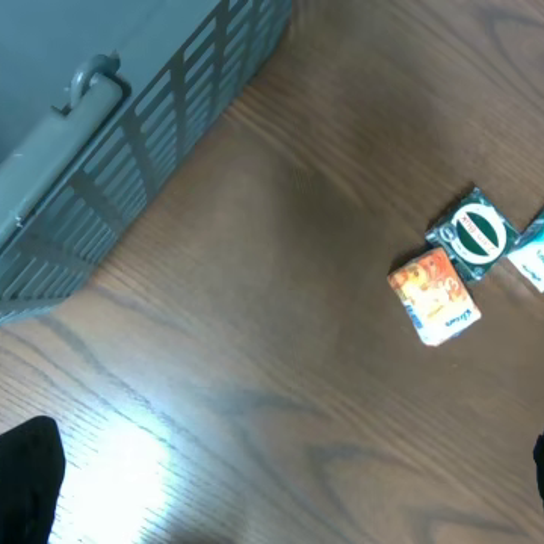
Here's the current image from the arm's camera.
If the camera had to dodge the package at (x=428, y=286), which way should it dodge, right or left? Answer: left
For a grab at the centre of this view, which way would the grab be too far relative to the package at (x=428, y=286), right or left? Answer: left
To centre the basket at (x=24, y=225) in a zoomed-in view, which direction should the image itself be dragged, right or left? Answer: right
